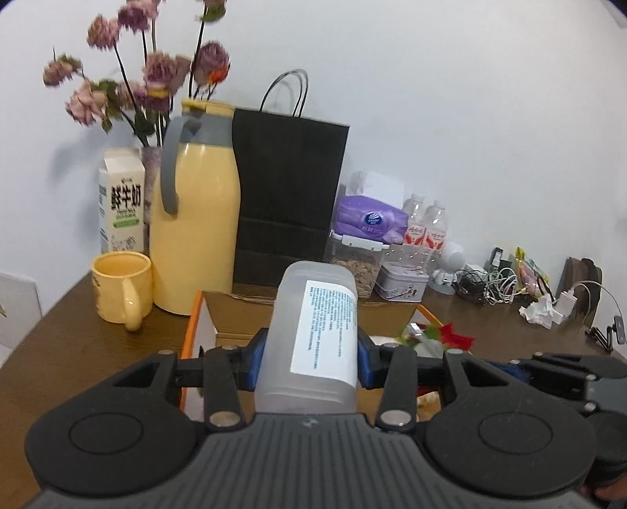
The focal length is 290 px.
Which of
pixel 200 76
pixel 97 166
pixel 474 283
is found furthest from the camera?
pixel 474 283

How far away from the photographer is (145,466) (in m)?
0.04

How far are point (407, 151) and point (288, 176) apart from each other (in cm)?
31.1

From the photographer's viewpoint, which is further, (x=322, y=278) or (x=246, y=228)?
(x=246, y=228)

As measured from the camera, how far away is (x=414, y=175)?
0.65 meters

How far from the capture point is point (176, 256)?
0.38 m

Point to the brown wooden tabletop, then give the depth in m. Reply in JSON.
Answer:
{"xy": [78, 337], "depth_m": 0.291}

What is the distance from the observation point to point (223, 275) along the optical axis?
43.4cm

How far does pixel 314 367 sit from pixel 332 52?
0.65 metres

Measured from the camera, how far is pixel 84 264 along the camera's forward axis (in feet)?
1.94

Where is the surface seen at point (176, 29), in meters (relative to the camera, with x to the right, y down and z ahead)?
(-0.299, -0.515, 0.440)

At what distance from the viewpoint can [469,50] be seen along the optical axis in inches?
21.24

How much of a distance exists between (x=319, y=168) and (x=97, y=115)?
15.73 inches

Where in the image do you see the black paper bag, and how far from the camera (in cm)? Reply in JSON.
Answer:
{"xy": [289, 188], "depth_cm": 51.6}

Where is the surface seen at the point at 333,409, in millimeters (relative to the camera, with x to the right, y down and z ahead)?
(8, 55, 98)

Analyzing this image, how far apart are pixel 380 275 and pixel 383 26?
59.1cm

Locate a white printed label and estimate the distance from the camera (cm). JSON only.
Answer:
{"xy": [313, 333], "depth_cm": 11.7}

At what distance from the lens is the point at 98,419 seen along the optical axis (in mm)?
47

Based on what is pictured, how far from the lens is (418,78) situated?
1.847ft

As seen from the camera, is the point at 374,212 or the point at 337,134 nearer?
the point at 337,134
